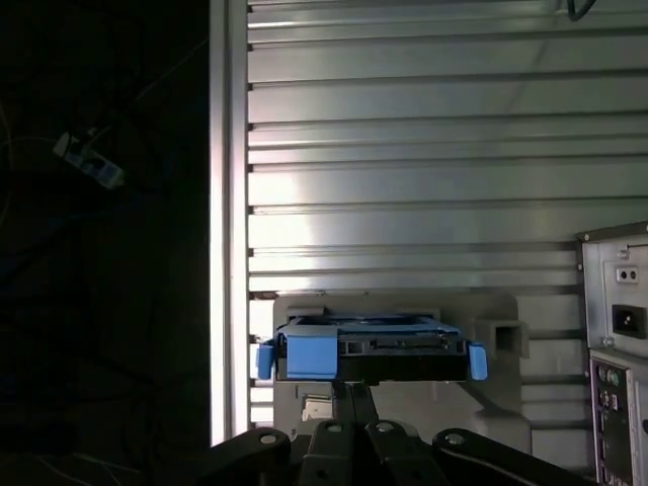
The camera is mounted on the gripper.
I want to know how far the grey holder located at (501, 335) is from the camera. 13.1 inches.
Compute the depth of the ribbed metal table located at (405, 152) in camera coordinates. 14.6 inches.
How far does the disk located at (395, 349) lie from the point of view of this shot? 8.3 inches.
